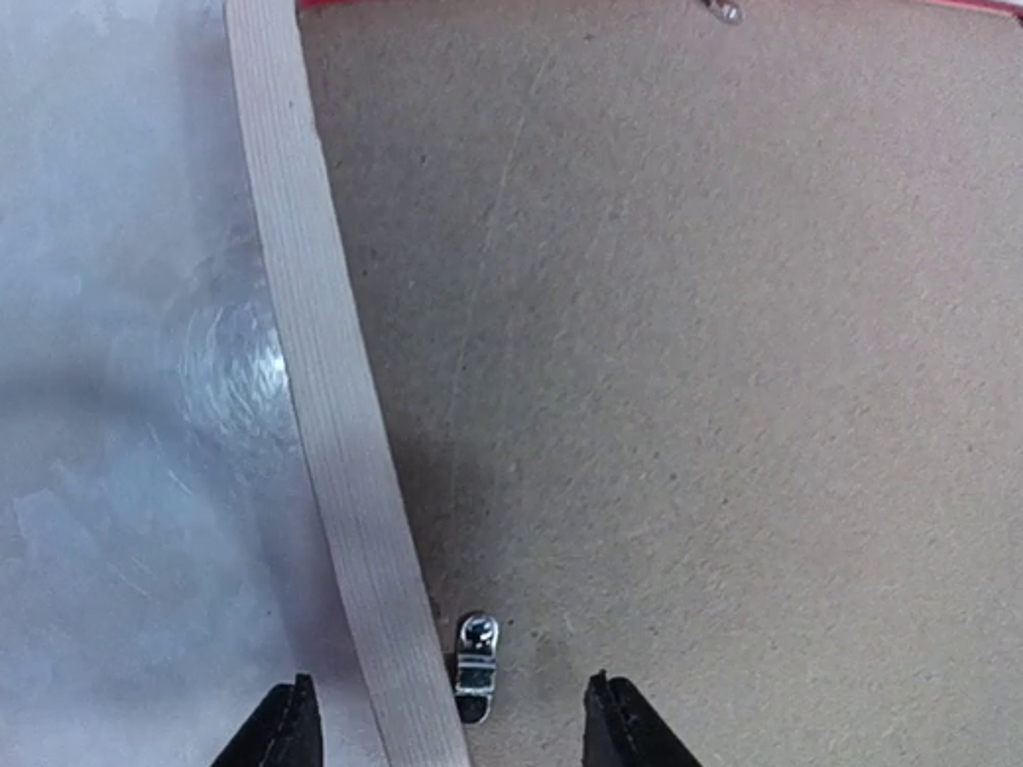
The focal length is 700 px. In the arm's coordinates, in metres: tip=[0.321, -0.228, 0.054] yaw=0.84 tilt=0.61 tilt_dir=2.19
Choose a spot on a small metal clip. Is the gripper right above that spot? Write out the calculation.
Small metal clip: pixel (477, 632)
Going straight down, the gripper lands at: (419, 645)
Error right in the picture ≈ 0.011 m
Error up in the picture ≈ 0.002 m
Picture right, in the arm's axes = (cos(yaw), sin(yaw)) = (cos(0.84), sin(0.84)) = (0.667, 0.745)
Picture up, in the arm's axes = (-sin(yaw), cos(yaw)) = (-0.745, 0.667)
Move = error right × picture right + error up × picture up = 0.011 × (0.667, 0.745) + 0.002 × (-0.745, 0.667) = (0.006, 0.010) m
Target = tip + move = (0.321, -0.228) + (0.006, 0.010) = (0.327, -0.218) m
Distance to move = √(0.006² + 0.010²) = 0.012 m
Lined up (within 0.02 m)? 0.012 < 0.02, so yes
